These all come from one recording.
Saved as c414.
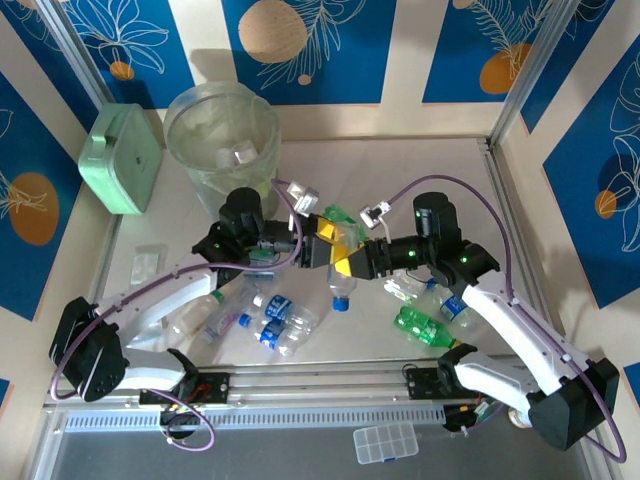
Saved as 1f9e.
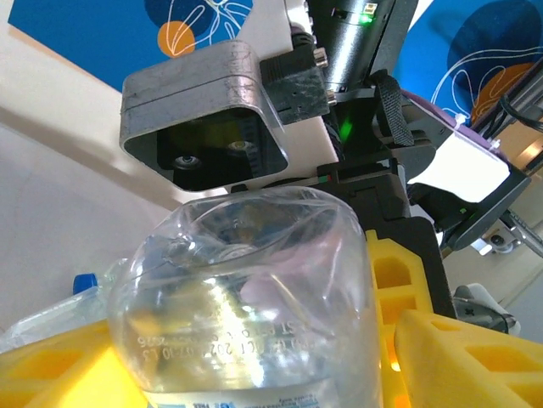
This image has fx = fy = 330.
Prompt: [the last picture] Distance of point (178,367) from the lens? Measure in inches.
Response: about 2.4 in

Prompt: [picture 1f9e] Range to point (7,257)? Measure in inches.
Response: about 15.1 in

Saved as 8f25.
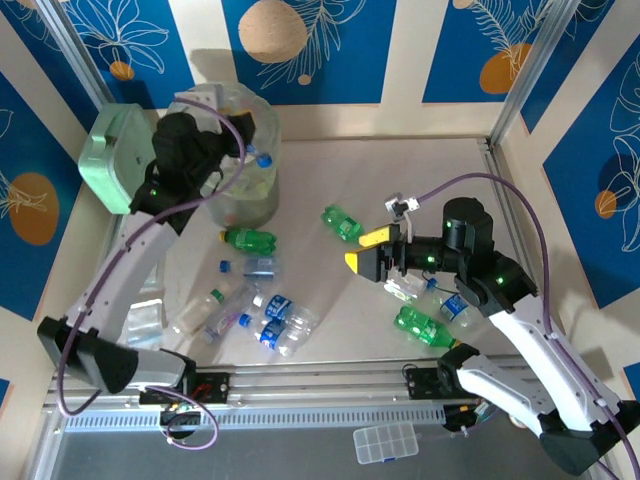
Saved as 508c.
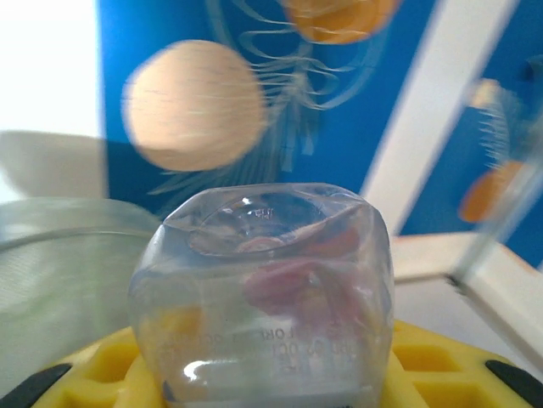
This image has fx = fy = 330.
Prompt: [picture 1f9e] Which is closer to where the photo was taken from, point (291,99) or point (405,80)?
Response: point (291,99)

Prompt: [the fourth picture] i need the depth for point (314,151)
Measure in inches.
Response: about 20.1 in

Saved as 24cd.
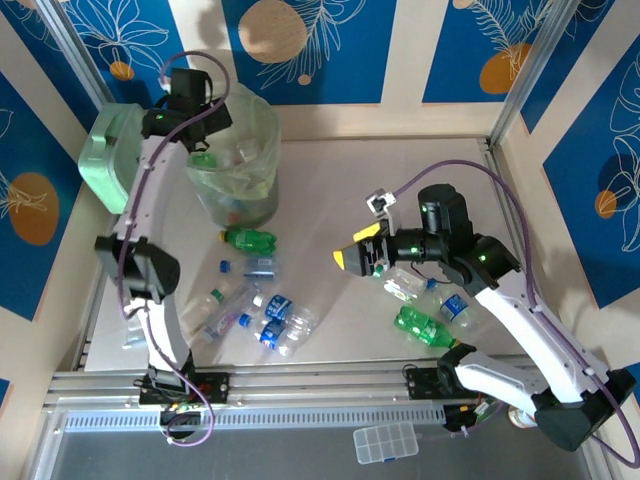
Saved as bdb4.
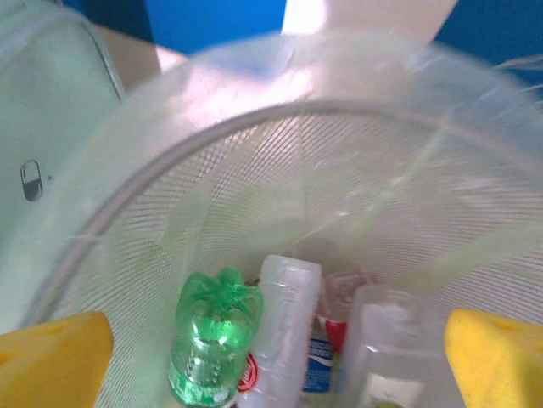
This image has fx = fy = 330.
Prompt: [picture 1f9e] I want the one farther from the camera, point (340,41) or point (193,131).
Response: point (340,41)

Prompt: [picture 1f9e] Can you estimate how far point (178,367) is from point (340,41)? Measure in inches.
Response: about 6.1 in

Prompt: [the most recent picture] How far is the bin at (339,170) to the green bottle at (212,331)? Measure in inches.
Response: about 5.2 in

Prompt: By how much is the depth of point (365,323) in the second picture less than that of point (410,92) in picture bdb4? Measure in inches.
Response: 3.5 in

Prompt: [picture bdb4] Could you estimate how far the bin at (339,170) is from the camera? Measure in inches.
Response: about 7.9 in

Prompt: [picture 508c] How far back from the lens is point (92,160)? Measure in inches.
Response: about 16.1 in

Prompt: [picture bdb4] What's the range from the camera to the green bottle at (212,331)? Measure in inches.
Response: about 8.7 in

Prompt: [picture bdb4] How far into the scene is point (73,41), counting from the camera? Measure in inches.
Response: about 10.3 in

